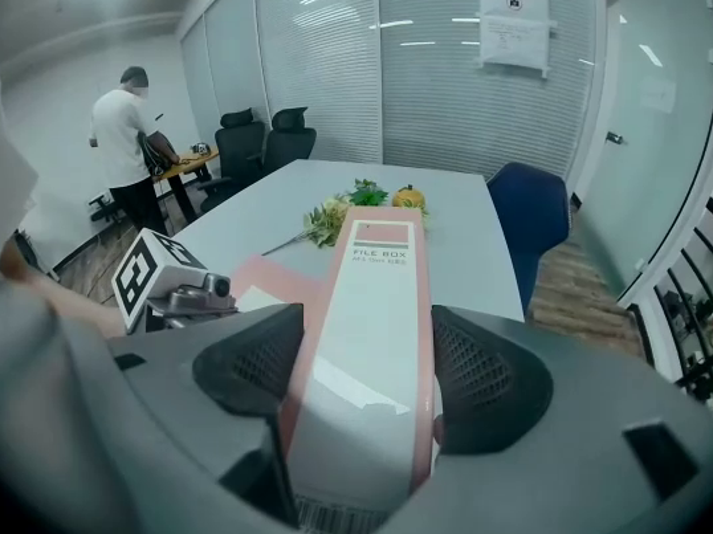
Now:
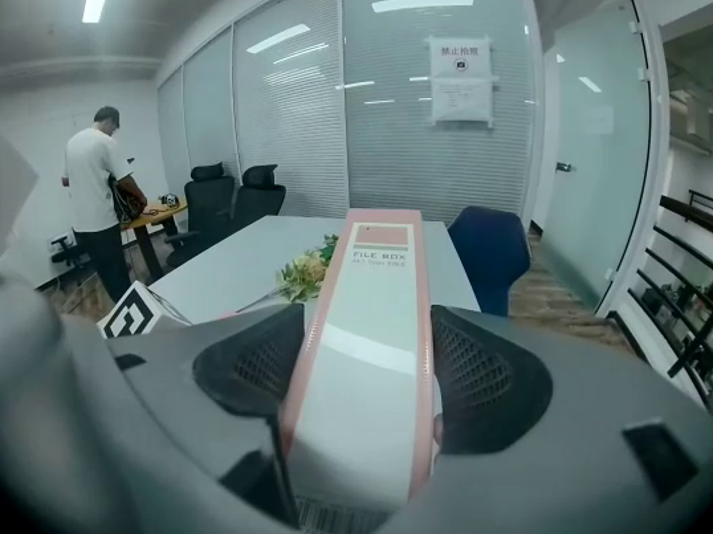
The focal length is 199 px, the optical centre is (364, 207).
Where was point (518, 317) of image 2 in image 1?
[543, 288]
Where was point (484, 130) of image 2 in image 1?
[537, 79]
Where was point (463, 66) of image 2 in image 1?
[516, 5]
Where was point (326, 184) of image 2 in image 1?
[359, 128]
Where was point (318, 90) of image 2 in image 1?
[351, 30]
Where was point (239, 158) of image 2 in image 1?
[268, 103]
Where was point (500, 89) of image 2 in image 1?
[557, 36]
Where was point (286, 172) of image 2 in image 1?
[317, 116]
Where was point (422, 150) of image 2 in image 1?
[465, 95]
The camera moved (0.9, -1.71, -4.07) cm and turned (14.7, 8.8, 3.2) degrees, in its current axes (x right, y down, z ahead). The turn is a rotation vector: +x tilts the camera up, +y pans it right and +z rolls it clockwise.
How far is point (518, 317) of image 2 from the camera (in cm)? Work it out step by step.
Match in image 1: (543, 288)
Lens distortion: too large to triangulate
Depth ≈ 112.3 cm
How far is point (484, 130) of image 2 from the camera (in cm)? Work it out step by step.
Match in image 1: (537, 79)
Lens distortion: too large to triangulate
Depth ≈ 96.0 cm
